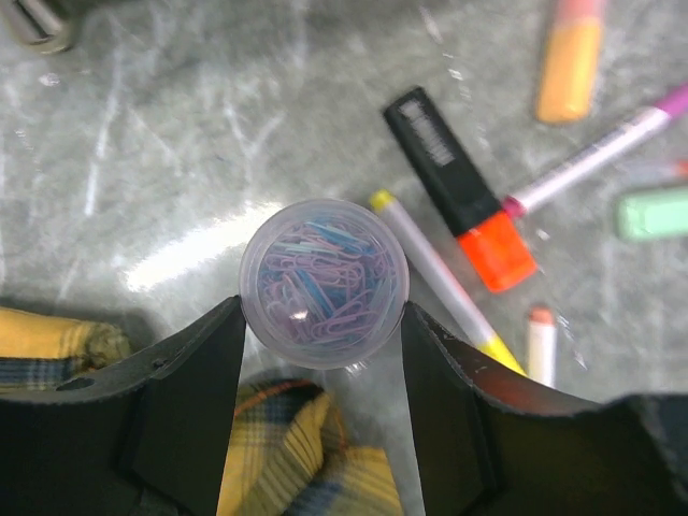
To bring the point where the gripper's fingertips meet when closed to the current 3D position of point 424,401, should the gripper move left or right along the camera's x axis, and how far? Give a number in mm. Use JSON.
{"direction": "right", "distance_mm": 26}

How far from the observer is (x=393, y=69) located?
0.209 metres

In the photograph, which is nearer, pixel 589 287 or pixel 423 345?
pixel 423 345

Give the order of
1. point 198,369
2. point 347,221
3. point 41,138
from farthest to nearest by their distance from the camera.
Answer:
1. point 41,138
2. point 347,221
3. point 198,369

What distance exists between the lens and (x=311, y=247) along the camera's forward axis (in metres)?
0.148

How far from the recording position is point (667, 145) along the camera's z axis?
0.219m

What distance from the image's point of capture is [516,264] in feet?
0.669

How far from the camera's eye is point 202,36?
0.202 meters

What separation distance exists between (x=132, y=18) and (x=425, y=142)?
153 mm

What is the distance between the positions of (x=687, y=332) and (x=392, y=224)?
0.573 feet

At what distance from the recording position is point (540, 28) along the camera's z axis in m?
0.211

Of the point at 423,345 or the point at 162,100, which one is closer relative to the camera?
the point at 423,345

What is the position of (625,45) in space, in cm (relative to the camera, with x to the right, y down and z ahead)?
(14.5, -11.1, 21.4)

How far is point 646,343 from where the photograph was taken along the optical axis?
0.741 feet

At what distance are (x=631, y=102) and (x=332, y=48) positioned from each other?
0.515 feet

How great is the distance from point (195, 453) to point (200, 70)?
0.179 meters

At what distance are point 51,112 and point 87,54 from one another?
0.033 meters

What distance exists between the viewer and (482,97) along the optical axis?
0.212 metres

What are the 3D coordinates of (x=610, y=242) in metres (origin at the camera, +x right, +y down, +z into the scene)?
(0.142, -0.010, 0.221)

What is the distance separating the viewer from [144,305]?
210mm

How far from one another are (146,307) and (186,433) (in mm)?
140

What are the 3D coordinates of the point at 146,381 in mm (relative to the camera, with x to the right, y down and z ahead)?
(-36, 22, 77)

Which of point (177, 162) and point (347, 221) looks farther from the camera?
point (177, 162)

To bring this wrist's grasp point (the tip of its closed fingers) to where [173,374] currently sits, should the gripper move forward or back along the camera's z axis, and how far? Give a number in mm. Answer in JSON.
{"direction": "back", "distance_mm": 67}

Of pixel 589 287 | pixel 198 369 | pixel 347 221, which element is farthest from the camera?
pixel 589 287

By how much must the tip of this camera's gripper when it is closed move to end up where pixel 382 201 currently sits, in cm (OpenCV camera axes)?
(2.5, -4.6, 5.5)

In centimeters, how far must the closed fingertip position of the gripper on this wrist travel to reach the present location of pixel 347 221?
3.3
